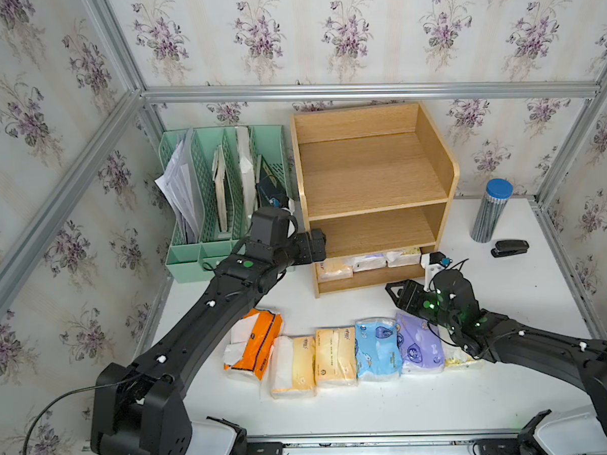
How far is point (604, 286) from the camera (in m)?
0.998
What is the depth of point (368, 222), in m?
0.943
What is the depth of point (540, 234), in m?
1.151
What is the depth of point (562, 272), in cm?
107.1
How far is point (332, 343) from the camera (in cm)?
86.0
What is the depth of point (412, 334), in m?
0.867
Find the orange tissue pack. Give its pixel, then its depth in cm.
(263, 331), 85.7 cm
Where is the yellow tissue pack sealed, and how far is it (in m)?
(337, 346), 0.850 m
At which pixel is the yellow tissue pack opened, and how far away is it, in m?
(294, 363), 0.826 m
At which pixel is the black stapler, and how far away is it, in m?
(504, 246), 1.062 m
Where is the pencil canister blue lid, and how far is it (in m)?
(498, 191), 0.974 m
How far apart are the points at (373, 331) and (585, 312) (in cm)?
58.4
